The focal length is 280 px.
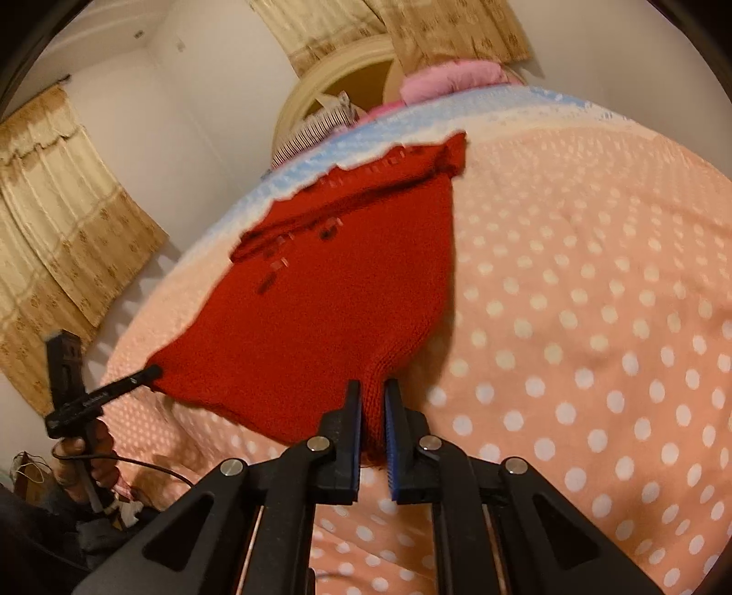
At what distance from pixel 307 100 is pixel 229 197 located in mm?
1141

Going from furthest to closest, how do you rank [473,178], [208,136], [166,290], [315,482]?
1. [208,136]
2. [166,290]
3. [473,178]
4. [315,482]

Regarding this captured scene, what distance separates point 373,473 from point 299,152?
1.90 meters

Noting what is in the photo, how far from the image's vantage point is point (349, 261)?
238 mm

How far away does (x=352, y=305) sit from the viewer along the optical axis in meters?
0.20

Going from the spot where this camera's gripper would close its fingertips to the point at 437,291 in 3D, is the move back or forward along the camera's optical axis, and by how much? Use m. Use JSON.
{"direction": "forward", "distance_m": 0.032}

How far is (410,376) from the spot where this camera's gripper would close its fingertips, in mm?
23

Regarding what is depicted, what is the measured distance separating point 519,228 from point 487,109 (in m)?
0.59

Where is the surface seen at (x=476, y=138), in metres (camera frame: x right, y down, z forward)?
(0.177, -0.292, 0.373)

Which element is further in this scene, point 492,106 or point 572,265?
point 492,106

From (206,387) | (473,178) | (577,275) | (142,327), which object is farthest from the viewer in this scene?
(142,327)

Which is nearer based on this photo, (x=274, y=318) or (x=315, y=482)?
(x=315, y=482)

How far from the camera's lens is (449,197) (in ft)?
0.78

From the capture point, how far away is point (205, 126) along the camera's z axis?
5.935 feet

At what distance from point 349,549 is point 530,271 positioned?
17.4 cm

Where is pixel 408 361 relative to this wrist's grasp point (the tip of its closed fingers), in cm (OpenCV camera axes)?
(1.9, -1.3, 1.6)

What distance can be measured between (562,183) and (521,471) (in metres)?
0.24

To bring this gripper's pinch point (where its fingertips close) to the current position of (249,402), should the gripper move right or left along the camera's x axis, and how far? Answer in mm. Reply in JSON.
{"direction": "left", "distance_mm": 86}

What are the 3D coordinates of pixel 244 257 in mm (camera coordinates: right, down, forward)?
(-201, -94, 415)

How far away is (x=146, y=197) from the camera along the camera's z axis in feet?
4.78

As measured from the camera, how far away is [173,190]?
166.7 cm

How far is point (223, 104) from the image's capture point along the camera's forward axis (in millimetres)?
1642

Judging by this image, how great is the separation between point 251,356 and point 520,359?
7.69 inches

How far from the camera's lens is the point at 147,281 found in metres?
1.51

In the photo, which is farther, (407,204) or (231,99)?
(231,99)

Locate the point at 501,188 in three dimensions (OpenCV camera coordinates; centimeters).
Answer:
(12.2, -11.7, 22.0)

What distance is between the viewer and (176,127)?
1602 mm
